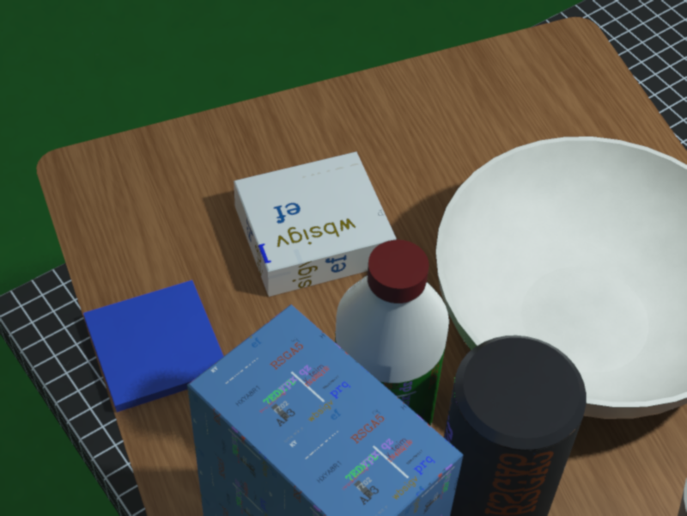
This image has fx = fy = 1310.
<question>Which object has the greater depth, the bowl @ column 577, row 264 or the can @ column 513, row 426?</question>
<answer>the bowl</answer>
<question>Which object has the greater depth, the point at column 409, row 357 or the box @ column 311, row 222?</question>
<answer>the box @ column 311, row 222</answer>
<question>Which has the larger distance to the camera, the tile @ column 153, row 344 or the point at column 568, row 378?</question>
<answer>the tile @ column 153, row 344</answer>
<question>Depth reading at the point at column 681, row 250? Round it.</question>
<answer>83 cm</answer>
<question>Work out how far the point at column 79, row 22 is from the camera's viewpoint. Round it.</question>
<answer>222 cm</answer>
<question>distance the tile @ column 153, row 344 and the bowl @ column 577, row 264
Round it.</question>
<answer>27 cm</answer>
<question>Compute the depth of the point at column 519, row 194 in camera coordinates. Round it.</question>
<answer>84 cm</answer>
